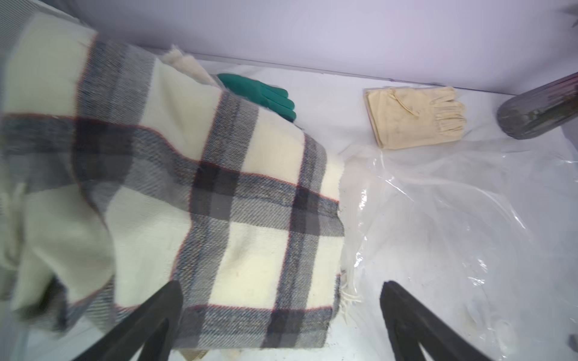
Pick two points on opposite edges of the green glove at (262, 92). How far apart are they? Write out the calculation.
Real span ≈ 15.8 cm
Opposite edges: (223, 73), (294, 109)
Span in the image = sqrt((294 - 223)^2 + (109 - 73)^2) = 80 px
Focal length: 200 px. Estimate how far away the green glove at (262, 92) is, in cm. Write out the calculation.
Depth = focal length * real span / span in the image = 200 * 15.8 / 80 = 39.5 cm
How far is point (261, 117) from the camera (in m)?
0.232
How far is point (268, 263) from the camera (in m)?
0.226
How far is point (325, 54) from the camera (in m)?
0.435
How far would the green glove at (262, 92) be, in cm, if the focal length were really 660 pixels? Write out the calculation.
Depth = focal length * real span / span in the image = 660 * 15.8 / 80 = 130.3 cm
